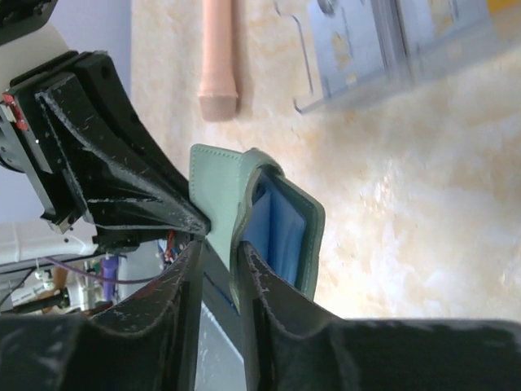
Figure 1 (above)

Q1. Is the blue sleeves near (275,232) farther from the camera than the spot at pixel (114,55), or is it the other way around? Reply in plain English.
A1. Of the two, the blue sleeves near (275,232) and the spot at pixel (114,55), the farther is the spot at pixel (114,55).

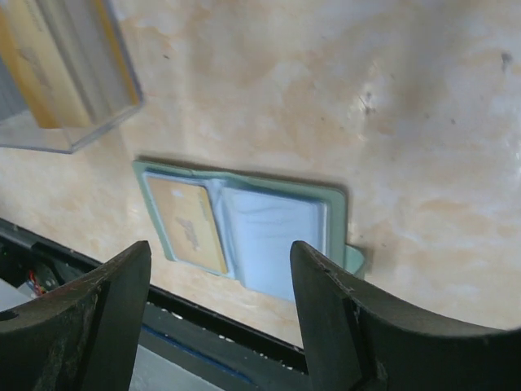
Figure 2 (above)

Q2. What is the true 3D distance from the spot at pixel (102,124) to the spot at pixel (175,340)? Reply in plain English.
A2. distance from the spot at pixel (102,124) to the spot at pixel (175,340) is roughly 31 centimeters

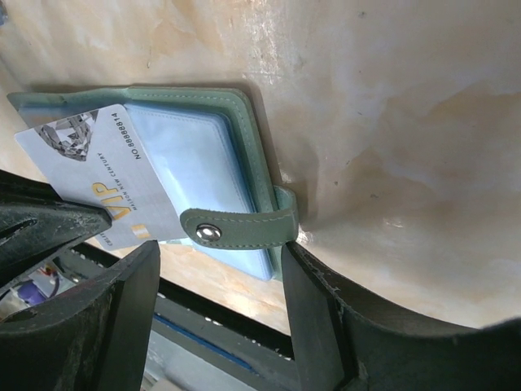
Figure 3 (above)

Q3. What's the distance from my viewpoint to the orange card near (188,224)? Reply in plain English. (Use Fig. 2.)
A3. The camera is separated from the orange card near (188,224) by 27 centimeters.

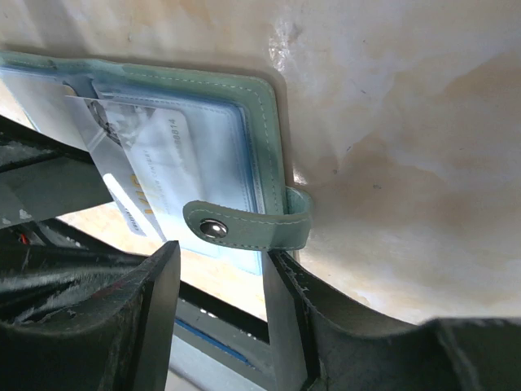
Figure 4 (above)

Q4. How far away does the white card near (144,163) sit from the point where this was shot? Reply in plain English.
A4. The white card near (144,163) is at a depth of 14 centimeters.

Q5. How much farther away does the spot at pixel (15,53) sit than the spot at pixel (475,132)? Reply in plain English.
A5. The camera's distance to the spot at pixel (15,53) is greater than its distance to the spot at pixel (475,132) by 7 centimeters.

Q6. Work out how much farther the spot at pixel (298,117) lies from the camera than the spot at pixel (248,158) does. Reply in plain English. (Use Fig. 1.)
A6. From the viewpoint, the spot at pixel (298,117) is farther than the spot at pixel (248,158) by approximately 18 centimeters.

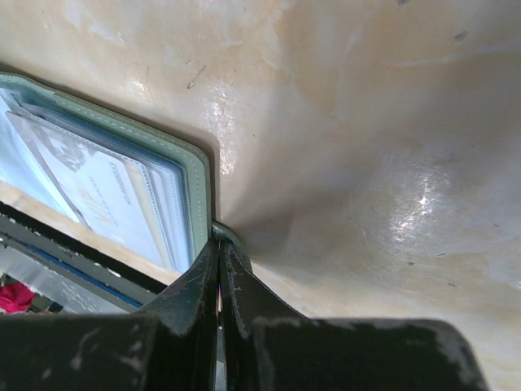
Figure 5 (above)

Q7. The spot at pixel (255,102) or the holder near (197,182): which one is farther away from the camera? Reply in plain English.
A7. When the spot at pixel (255,102) and the holder near (197,182) are compared by camera distance, the farther is the holder near (197,182).

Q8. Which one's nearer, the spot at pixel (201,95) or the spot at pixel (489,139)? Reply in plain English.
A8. The nearer to the camera, of the spot at pixel (201,95) and the spot at pixel (489,139), is the spot at pixel (489,139).

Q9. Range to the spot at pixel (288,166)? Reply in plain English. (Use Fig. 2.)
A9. The distance between the lens and the spot at pixel (288,166) is 21 centimeters.

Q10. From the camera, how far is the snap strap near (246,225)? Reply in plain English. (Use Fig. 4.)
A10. The distance from the camera to the snap strap near (246,225) is 11 centimeters.

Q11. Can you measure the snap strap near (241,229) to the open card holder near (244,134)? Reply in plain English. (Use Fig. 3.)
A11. The actual distance between the snap strap near (241,229) and the open card holder near (244,134) is close to 3 centimeters.

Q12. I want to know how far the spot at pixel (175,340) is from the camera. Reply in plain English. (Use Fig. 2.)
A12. The depth of the spot at pixel (175,340) is 42 centimeters.

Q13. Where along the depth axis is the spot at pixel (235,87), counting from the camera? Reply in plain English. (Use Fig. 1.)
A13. Along the camera's viewing axis, the spot at pixel (235,87) is 42 centimeters out.

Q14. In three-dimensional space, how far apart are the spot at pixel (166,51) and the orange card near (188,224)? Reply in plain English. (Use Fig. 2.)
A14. Straight-line distance, the spot at pixel (166,51) to the orange card near (188,224): 12 centimeters.

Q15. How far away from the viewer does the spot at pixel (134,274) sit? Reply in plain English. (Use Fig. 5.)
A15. The depth of the spot at pixel (134,274) is 28 centimeters.

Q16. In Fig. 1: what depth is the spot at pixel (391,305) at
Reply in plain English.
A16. The depth of the spot at pixel (391,305) is 30 centimeters.

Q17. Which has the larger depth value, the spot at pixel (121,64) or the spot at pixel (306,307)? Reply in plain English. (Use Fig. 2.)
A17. Of the two, the spot at pixel (121,64) and the spot at pixel (306,307), the farther is the spot at pixel (121,64).

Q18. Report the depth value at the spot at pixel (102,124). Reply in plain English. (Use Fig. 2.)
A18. The spot at pixel (102,124) lies at roughly 21 centimeters from the camera.

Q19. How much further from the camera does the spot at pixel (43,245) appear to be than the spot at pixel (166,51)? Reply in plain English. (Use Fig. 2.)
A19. The offset in depth of the spot at pixel (43,245) relative to the spot at pixel (166,51) is 26 centimeters.

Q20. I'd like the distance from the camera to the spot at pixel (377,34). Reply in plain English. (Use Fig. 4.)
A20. The camera sees the spot at pixel (377,34) at a depth of 8 centimeters.

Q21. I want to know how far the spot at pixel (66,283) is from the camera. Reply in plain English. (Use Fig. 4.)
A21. From the lens, the spot at pixel (66,283) is about 12 centimeters away.

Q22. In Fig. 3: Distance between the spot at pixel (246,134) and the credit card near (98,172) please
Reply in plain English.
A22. The 3D distance between the spot at pixel (246,134) and the credit card near (98,172) comes to 8 centimeters.

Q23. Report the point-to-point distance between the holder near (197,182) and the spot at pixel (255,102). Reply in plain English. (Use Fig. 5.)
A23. A straight line from the holder near (197,182) to the spot at pixel (255,102) would be 4 centimeters long.

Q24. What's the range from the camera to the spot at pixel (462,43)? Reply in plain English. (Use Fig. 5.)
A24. The spot at pixel (462,43) is at a depth of 6 centimeters.

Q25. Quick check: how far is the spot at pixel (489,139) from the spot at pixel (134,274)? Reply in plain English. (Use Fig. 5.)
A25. A string stretched from the spot at pixel (489,139) to the spot at pixel (134,274) would measure 27 centimeters.

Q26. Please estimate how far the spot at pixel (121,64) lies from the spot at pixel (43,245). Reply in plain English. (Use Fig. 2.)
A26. The segment joining the spot at pixel (121,64) and the spot at pixel (43,245) has a length of 37 centimeters.

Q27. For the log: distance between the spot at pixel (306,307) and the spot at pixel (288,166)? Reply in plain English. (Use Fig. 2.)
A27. The direct distance between the spot at pixel (306,307) and the spot at pixel (288,166) works out to 10 centimeters.

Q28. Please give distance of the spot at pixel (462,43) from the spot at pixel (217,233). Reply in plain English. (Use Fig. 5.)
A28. Measured point to point, the spot at pixel (462,43) and the spot at pixel (217,233) are 10 centimeters apart.

